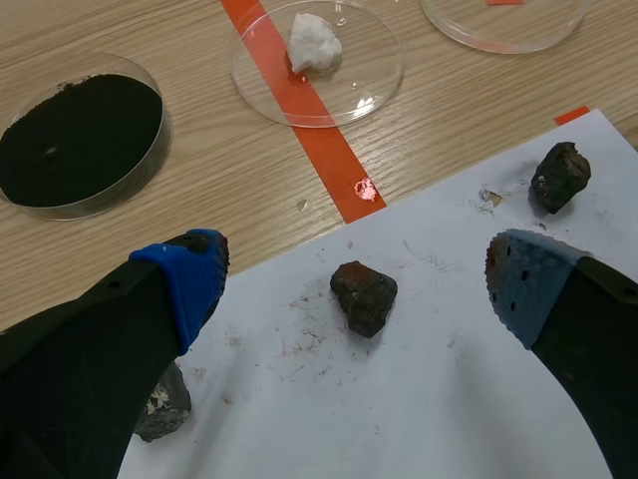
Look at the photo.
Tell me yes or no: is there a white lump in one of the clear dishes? Yes
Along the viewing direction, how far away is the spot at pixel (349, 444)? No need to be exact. Maybe 5 inches.
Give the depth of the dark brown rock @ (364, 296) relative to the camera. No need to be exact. The depth is 6 inches.
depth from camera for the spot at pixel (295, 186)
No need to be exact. 7 inches or so.
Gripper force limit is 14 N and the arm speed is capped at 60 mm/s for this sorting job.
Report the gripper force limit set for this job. The gripper force limit is 14 N.
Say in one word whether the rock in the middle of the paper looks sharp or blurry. Sharp
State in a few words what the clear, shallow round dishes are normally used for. Holding small samples
